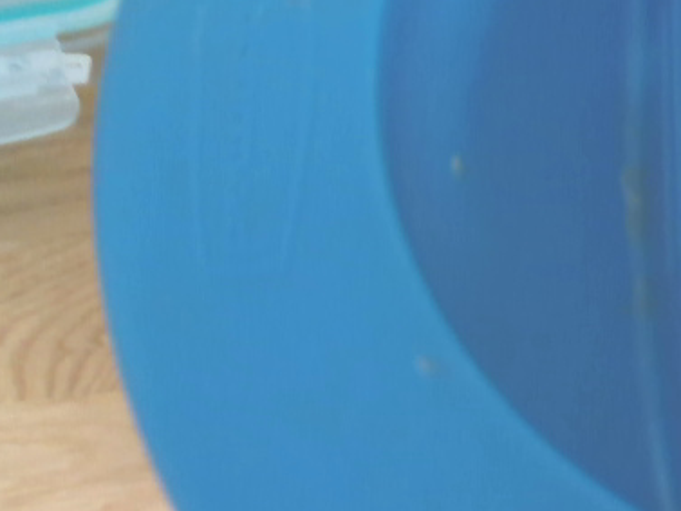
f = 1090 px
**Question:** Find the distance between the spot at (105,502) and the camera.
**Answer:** Roughly 32.6 cm from the viewpoint.

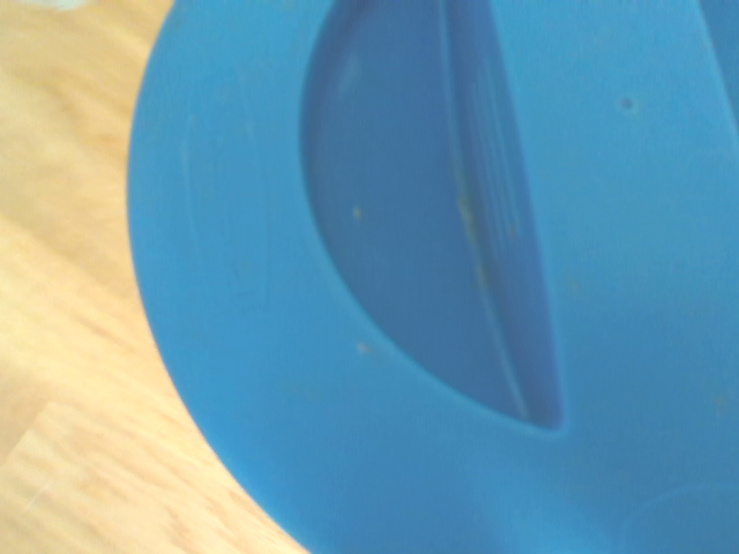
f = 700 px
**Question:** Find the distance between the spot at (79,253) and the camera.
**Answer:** Roughly 36.5 cm from the viewpoint.

